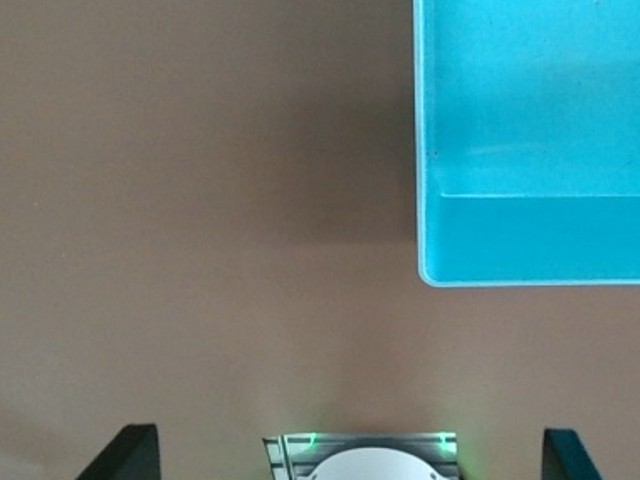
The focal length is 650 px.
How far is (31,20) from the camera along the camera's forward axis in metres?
0.469

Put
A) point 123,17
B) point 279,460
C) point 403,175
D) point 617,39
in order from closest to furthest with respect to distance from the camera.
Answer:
point 617,39 < point 123,17 < point 403,175 < point 279,460

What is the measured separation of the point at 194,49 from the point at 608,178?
1.051 ft

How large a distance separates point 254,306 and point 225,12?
25.8 cm

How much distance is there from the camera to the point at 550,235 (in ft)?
1.477

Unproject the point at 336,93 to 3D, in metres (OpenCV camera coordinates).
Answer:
(0.013, -0.106, 0.467)

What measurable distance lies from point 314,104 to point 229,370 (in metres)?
0.289

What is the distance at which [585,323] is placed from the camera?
554 mm

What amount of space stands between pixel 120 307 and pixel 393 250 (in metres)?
0.256

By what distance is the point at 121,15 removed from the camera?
458 mm

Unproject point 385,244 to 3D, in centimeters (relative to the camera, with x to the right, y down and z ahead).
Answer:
(5.5, 0.3, 53.5)

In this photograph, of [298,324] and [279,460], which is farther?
[279,460]

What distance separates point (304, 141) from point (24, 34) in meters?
0.209

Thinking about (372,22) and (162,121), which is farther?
(162,121)

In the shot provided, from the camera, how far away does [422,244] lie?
1.321ft

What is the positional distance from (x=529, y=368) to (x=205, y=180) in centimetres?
33.6

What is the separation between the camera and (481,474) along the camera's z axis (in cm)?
68.5

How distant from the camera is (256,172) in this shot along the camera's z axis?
51.3cm

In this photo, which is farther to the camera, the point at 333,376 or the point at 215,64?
the point at 333,376

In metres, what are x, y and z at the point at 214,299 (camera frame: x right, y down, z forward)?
(-0.092, 0.052, 0.593)

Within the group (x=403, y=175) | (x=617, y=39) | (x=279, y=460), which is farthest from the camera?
(x=279, y=460)

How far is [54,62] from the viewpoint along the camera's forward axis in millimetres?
485

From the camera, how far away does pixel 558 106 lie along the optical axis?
17.62 inches
